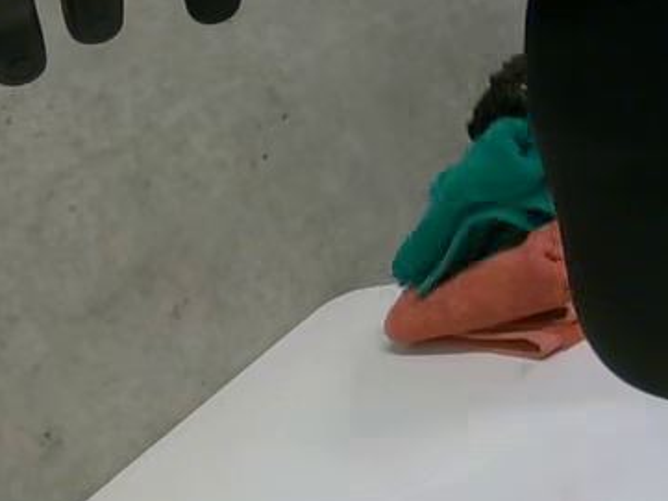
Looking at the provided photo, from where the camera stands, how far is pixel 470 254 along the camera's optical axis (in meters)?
0.627

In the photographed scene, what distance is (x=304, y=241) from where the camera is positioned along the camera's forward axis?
978 millimetres

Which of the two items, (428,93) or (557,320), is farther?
(428,93)

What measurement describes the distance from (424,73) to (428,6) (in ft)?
0.413

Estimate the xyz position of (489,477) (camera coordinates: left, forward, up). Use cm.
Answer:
(-9.4, 45.4, -14.0)

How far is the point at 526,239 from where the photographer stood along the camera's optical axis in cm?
58.3

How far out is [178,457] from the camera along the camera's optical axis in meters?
0.690

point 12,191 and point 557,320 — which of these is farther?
point 12,191

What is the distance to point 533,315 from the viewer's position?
589mm

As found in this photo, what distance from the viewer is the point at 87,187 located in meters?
0.756

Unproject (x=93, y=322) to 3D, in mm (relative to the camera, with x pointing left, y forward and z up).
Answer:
(251, 732, -75)

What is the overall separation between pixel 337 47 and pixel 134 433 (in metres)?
0.638

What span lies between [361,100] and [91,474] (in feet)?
2.206

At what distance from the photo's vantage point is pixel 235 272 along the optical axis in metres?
0.884

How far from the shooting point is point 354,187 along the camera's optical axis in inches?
42.06

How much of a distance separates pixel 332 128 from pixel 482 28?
19.18 inches

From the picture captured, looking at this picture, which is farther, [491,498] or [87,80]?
[87,80]
